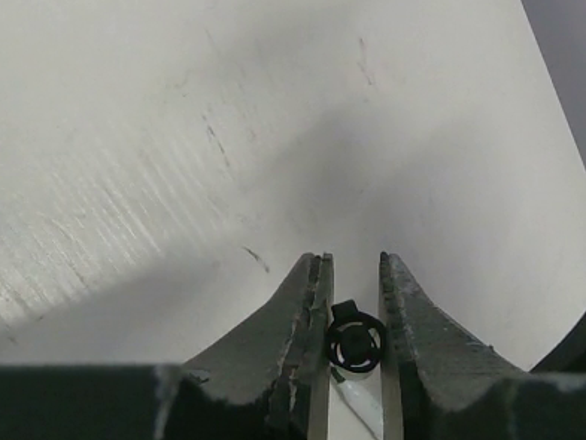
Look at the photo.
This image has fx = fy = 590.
Need depth of the spot at (212, 297) from the camera. A rough figure will do.
Around 18 cm.

Is the spot at (385, 52) further away from the camera than the spot at (252, 345)?
Yes.

depth from camera for the spot at (260, 32)
A rough figure will do.
Around 21 cm.

